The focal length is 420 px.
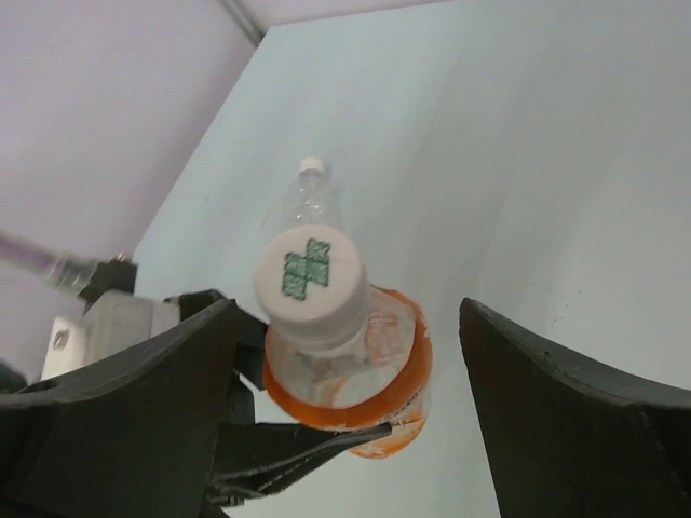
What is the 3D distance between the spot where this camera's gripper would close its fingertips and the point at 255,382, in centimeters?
12.7

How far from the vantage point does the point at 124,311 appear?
0.131 m

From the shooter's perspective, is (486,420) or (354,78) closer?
(486,420)

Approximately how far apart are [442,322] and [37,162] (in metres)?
0.614

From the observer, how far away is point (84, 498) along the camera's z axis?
0.069m

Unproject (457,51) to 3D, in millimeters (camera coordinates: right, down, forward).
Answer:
(140, -275, 549)

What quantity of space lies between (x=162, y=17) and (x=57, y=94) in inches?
8.65

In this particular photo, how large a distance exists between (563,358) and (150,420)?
0.088m

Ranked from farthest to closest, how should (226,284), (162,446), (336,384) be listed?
(226,284), (336,384), (162,446)

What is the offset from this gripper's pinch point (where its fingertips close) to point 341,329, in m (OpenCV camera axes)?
(-0.001, 0.002, -0.031)

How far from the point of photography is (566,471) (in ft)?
0.249

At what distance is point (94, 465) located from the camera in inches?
2.68

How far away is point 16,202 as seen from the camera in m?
0.597

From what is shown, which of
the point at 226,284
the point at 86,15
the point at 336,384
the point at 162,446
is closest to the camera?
the point at 162,446

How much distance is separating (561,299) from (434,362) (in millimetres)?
123

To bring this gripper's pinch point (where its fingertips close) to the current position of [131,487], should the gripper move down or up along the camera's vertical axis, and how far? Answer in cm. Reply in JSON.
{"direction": "down", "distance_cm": 2.6}

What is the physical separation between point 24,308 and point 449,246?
2.073 feet

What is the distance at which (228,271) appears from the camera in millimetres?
568

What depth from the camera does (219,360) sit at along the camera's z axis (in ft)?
0.427

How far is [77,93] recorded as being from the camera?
2.060ft

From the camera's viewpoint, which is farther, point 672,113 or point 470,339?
point 672,113

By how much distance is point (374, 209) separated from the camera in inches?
19.59

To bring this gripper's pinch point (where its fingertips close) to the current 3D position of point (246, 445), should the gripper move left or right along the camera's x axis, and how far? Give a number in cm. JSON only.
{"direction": "left", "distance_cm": 4.3}

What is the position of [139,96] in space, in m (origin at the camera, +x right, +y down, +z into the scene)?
(-0.353, -0.276, 0.700)

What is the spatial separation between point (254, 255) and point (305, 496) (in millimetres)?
295

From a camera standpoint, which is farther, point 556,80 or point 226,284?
point 226,284

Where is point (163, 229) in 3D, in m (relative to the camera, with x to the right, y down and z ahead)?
(-0.303, -0.052, 0.681)
